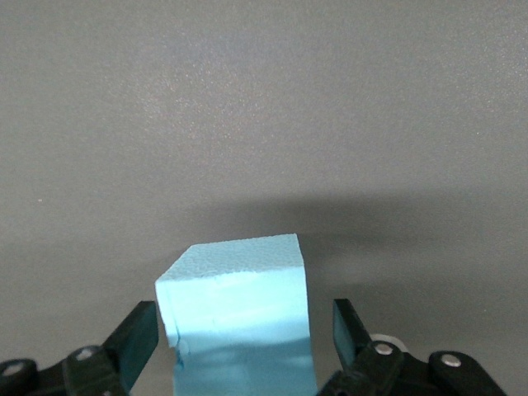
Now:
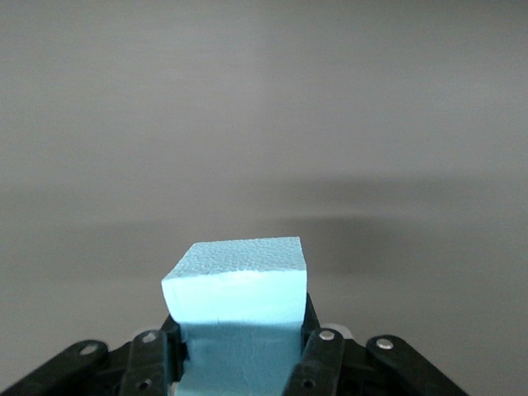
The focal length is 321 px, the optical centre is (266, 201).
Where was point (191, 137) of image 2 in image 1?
[428, 128]
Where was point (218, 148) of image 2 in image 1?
[484, 145]
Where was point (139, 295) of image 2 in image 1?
out of view
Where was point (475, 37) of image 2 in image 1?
out of view
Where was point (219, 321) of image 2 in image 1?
moved
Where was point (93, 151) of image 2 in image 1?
[215, 179]
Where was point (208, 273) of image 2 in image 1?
moved
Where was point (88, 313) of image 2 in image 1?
out of view
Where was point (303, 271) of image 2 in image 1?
moved
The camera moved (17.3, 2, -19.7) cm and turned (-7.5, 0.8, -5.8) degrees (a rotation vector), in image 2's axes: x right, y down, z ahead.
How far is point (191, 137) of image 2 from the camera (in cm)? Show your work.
Same point in image 1: (428, 128)
Lens distortion: small
Without the rotation = (428, 128) rotated by (7.5, -0.8, 5.8) degrees = (437, 100)
Parallax in x = 437 − 191 = 246 px
Pixels from centre = 437 − 266 = 171 px
Depth = (focal length × move right − pixels from centre × move ahead) / parallax = (321 × 17.3 − 171 × (-19.7)) / 246 = (5553.3 − (-3368.7)) / 246 = 8922 / 246 = 36.3 cm
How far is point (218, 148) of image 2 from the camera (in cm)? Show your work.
Same point in image 1: (484, 145)
Lens distortion: small
Without the rotation = (484, 145) rotated by (7.5, -0.8, 5.8) degrees = (490, 124)
Parallax in x = 490 − 218 = 272 px
Pixels from centre = 490 − 266 = 224 px
Depth = (focal length × move right − pixels from centre × move ahead) / parallax = (321 × 17.3 − 224 × (-19.7)) / 272 = (5553.3 − (-4412.8)) / 272 = 9966.1 / 272 = 36.6 cm
